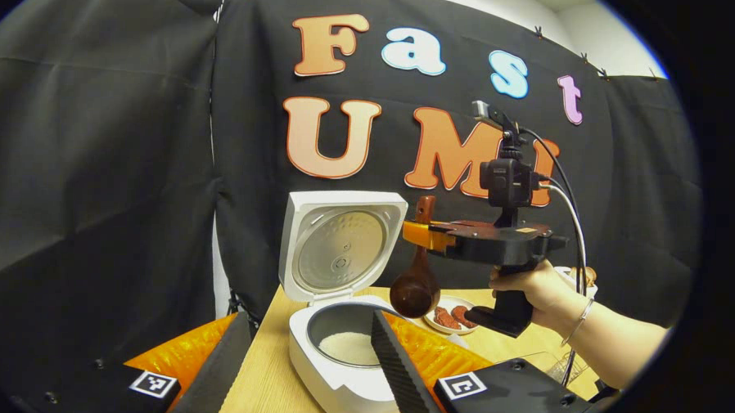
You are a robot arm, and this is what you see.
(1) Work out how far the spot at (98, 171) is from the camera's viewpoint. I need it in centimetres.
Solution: Estimated at 32.4 cm.
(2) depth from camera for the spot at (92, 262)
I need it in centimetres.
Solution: It's about 30.6 cm away.
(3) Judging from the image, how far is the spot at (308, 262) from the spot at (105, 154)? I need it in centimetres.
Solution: Best guess: 52.4 cm.
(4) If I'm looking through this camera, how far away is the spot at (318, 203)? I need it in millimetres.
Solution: 387 mm, roughly.
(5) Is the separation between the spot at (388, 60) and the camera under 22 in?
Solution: no
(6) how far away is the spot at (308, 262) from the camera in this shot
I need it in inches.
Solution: Approximately 17.5 in.
